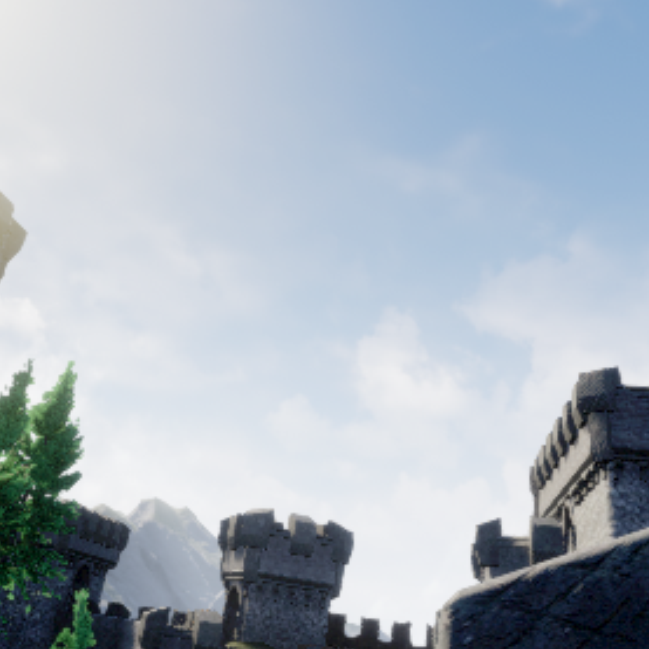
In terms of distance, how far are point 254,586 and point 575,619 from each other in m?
45.3

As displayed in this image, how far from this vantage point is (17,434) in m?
28.9

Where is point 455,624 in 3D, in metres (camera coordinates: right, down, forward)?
(0.33, 0.76, 2.07)

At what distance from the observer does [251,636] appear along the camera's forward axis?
44075 mm

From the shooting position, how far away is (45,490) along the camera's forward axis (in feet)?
111

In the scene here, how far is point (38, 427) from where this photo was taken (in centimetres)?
3450

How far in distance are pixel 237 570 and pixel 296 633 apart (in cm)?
478

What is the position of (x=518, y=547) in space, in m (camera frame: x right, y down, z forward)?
(9.30, 10.44, 38.16)

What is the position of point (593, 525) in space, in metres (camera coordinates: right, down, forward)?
(12.35, 8.99, 36.45)

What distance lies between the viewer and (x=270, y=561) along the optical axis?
148 feet

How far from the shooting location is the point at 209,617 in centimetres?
4321

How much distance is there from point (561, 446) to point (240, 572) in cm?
1975

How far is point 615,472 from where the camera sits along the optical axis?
33.9 m

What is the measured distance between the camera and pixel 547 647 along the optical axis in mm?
2015

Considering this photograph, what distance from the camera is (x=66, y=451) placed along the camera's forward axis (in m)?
34.5
